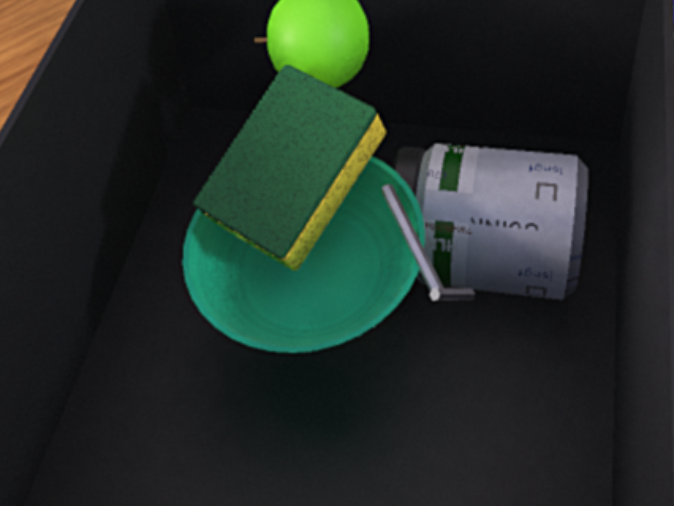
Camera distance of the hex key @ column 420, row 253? about 51.2 centimeters
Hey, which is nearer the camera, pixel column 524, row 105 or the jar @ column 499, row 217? the jar @ column 499, row 217
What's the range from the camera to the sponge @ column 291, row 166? about 52.3 centimeters
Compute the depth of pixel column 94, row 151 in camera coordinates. about 56.7 centimeters
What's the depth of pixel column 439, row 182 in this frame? about 55.2 centimeters
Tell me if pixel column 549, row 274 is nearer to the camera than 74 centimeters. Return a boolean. true
